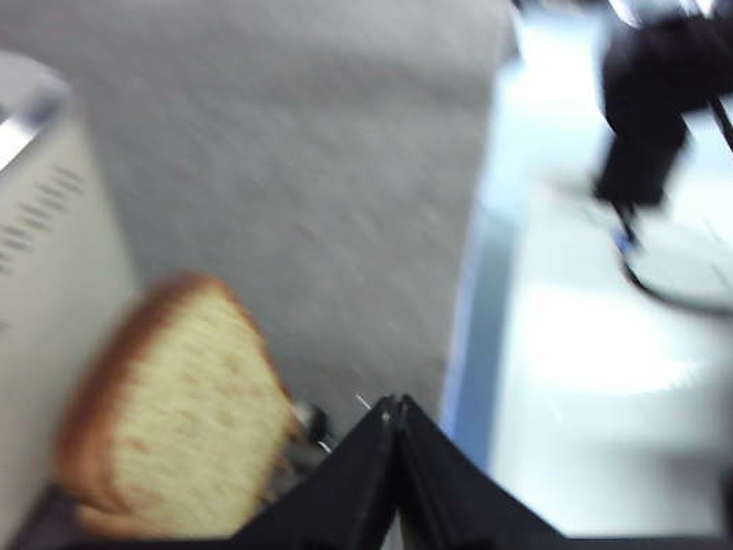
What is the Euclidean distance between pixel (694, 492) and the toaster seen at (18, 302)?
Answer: It comes to 351 mm.
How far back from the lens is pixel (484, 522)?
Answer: Roughly 80 mm from the viewpoint.
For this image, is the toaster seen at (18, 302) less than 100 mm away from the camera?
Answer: no
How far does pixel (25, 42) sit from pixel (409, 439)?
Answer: Estimated: 742 mm.
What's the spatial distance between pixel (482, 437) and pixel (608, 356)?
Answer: It comes to 106 mm.
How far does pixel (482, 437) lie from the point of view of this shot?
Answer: It's 365 mm away.
